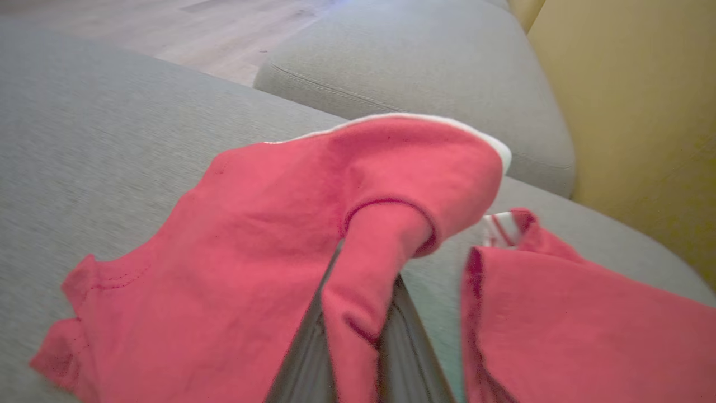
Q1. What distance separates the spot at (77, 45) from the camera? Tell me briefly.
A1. In camera coordinates, the spot at (77, 45) has a depth of 30.8 cm.

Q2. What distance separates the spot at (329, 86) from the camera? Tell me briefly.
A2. In camera coordinates, the spot at (329, 86) has a depth of 41.9 cm.

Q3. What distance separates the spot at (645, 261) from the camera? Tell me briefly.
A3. In camera coordinates, the spot at (645, 261) has a depth of 26.2 cm.

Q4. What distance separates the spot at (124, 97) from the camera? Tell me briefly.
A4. In camera coordinates, the spot at (124, 97) has a depth of 24.3 cm.

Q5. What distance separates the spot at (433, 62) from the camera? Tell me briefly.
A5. In camera coordinates, the spot at (433, 62) has a depth of 48.8 cm.

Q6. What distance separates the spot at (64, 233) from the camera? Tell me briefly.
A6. In camera coordinates, the spot at (64, 233) has a depth of 14.7 cm.

